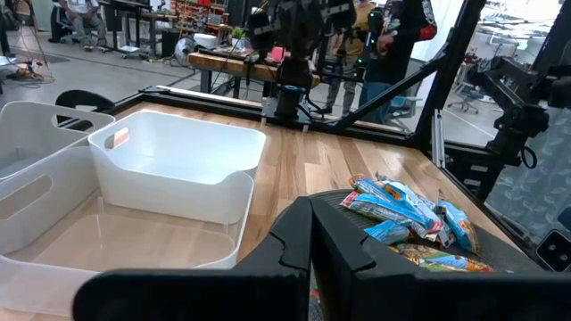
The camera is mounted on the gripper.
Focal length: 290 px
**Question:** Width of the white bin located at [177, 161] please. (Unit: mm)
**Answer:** 173 mm

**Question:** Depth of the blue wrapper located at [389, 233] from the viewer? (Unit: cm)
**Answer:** 37 cm

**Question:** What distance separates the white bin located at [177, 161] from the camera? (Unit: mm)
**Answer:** 455 mm

